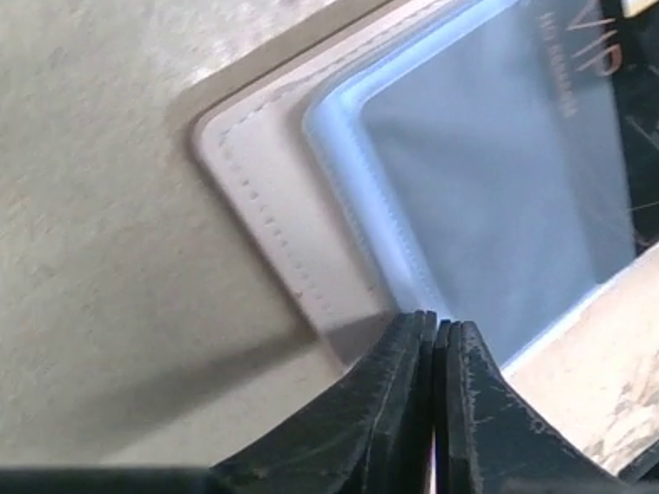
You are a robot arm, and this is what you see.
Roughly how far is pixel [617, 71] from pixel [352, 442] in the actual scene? 10.3 centimetres.
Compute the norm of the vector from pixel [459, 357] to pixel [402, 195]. 3.7 centimetres.
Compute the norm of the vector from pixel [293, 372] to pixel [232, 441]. 1.8 centimetres.
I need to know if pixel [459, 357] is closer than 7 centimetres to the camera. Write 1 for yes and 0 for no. 0
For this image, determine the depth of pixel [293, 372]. 15.4 centimetres.
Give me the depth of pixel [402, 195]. 13.8 centimetres.
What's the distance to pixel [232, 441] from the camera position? 15.4 centimetres.
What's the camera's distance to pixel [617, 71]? 14.4 centimetres.
